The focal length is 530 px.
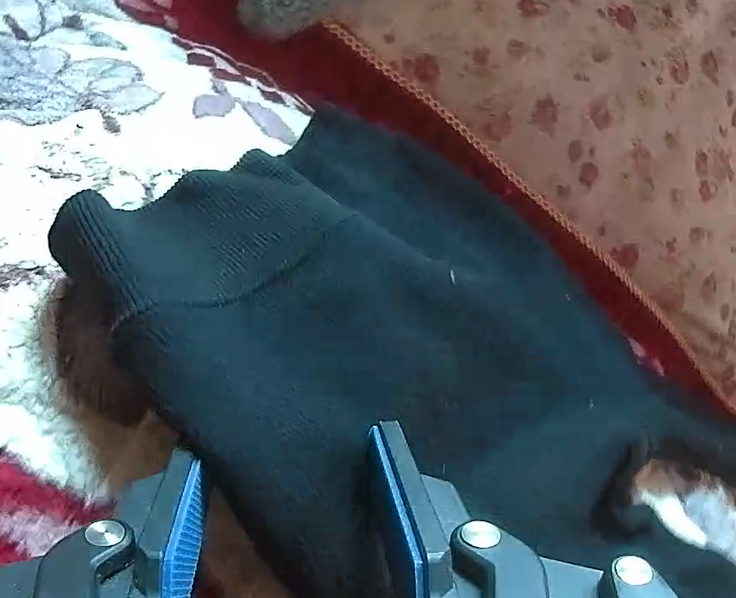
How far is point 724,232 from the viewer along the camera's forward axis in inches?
18.65

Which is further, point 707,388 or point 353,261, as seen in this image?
point 707,388

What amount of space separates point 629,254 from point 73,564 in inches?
20.15

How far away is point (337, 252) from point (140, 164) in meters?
0.107

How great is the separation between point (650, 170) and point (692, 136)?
0.233 feet

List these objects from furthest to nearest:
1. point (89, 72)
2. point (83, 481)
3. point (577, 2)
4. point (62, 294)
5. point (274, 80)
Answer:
point (577, 2) > point (274, 80) > point (89, 72) > point (62, 294) > point (83, 481)

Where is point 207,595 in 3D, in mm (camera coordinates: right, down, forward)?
(-40, 79, 119)

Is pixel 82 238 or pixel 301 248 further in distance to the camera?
pixel 301 248

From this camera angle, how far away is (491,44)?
16.37 inches

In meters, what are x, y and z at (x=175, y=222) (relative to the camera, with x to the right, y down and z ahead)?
(-0.060, -0.024, 0.155)

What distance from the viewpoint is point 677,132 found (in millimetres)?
444

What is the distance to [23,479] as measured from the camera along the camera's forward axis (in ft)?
0.360

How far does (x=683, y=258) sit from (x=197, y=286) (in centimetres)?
50.4

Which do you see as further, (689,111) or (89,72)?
(689,111)

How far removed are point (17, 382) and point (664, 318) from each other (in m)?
0.551

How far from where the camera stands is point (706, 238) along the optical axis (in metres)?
0.471

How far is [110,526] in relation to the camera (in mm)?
74

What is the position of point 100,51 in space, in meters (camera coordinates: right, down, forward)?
(-0.162, -0.159, 0.274)

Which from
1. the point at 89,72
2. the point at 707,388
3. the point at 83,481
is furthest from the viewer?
the point at 707,388

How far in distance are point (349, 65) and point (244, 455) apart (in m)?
0.372

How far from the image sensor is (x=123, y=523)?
7.6 centimetres

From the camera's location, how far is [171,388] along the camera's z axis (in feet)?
0.375

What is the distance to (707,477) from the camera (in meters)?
0.325
